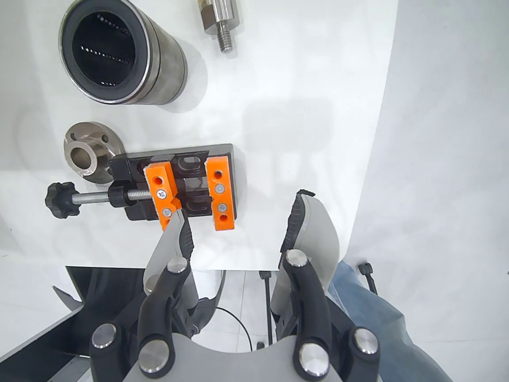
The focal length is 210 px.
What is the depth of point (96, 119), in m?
0.19
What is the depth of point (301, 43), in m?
0.15
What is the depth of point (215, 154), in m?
0.16
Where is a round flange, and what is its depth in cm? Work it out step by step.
Position in the image: (90, 143)
Edge pixels: (81, 176), (102, 124)
Apparent size = √((102 − 81)² + (176 − 124)²) = 56 px
Actual size ≈ 4.9 cm
Depth = focal length × actual size / apparent size = 210 × 4.9 / 56 = 18.4 cm
